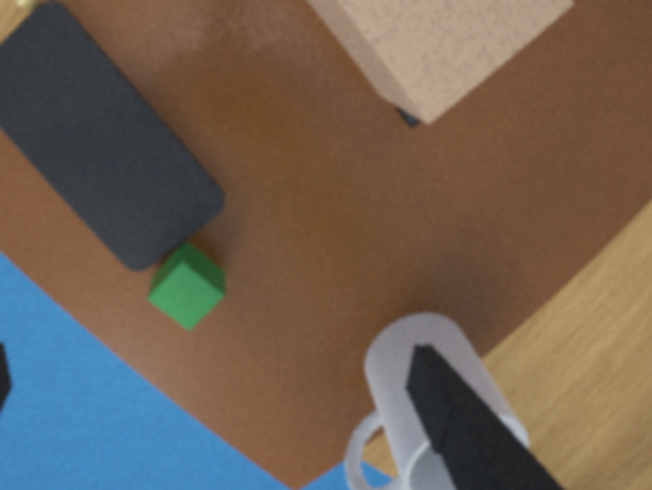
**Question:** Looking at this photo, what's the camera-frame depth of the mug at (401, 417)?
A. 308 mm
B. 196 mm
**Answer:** A

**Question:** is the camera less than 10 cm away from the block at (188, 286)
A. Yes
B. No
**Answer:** B

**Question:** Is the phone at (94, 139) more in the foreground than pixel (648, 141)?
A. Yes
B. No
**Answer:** A

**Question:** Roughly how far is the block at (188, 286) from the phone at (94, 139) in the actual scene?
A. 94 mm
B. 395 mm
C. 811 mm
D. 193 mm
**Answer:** A

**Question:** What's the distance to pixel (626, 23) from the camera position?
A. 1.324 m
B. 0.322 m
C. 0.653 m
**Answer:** B

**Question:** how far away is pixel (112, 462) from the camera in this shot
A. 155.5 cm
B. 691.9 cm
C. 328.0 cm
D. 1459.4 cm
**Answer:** A

